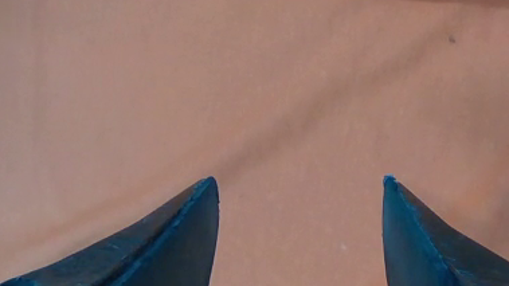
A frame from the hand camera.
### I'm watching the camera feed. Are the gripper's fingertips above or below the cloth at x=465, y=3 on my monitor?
below

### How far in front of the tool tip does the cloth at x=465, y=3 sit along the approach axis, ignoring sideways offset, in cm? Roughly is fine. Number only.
9

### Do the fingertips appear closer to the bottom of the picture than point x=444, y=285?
no

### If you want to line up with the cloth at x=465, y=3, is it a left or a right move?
right

